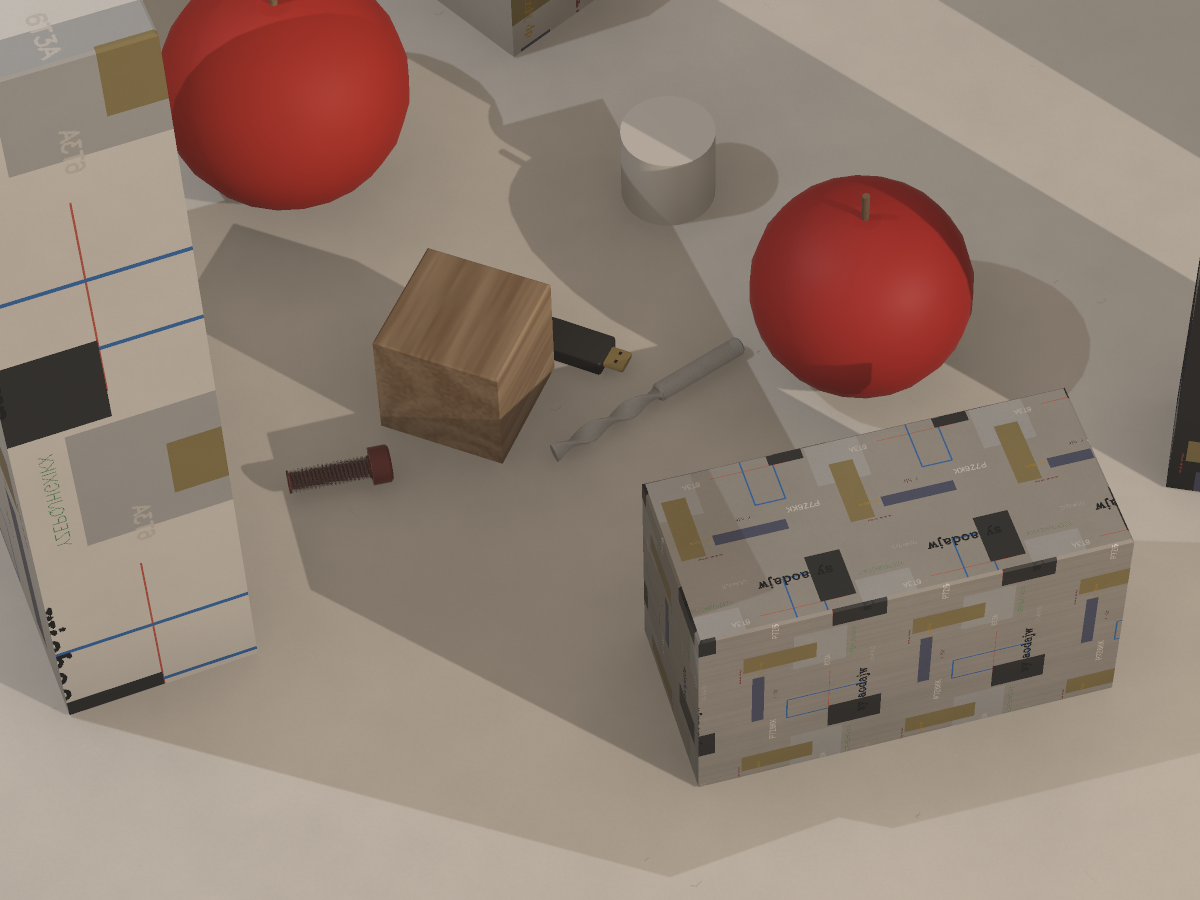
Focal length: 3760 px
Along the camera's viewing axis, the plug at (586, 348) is 1229 mm out.
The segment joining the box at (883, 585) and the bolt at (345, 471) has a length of 201 mm.
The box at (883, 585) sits 1081 mm from the camera.
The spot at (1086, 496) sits 1099 mm from the camera.
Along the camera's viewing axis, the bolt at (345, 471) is 1195 mm out.
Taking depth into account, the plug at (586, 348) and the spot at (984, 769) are 201 mm apart.
